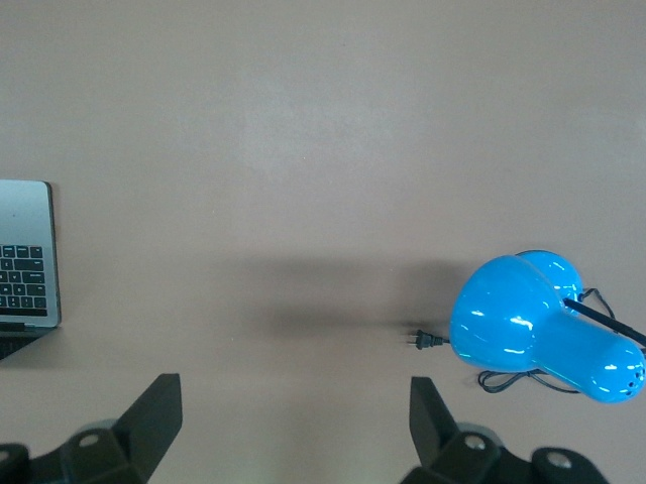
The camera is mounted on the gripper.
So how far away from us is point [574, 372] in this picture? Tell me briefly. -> Close to 29.6 centimetres.
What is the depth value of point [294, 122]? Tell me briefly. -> Approximately 53.1 centimetres.
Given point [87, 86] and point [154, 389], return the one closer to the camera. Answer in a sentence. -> It's point [154, 389].
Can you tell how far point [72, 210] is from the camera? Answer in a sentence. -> It's roughly 54.7 centimetres from the lens.
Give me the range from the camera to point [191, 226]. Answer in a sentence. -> The depth is 55.2 centimetres.
